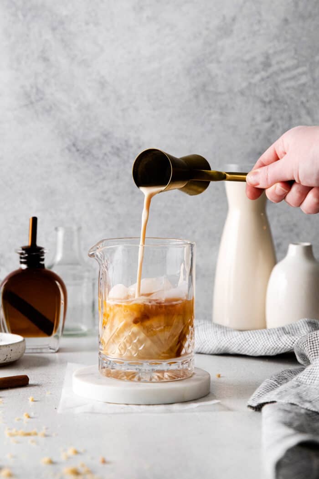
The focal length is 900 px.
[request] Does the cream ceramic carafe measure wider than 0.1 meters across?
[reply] No.
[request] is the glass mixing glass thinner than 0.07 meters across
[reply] No.
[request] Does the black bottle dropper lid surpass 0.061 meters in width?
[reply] No.
